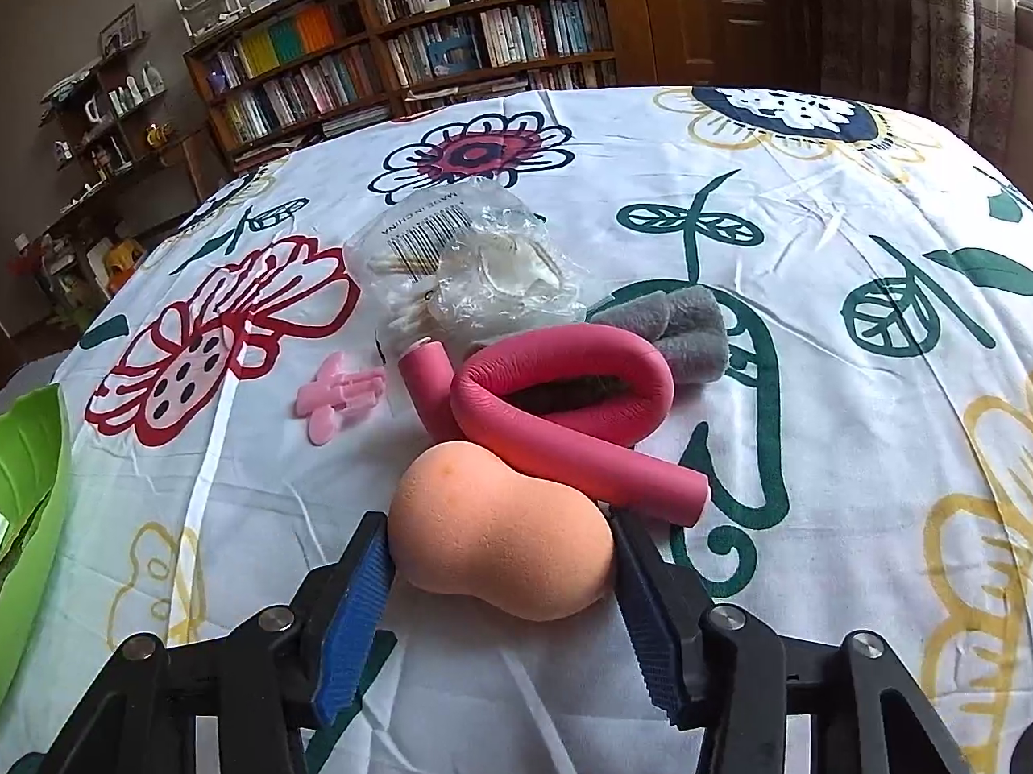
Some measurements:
**From where this photo was taken, how far away is the peach makeup sponge?**
105 mm.

**Find the depth of the flowered sheet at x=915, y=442.**
119 mm.

**How long is the peach makeup sponge in actual size?**
52 mm.

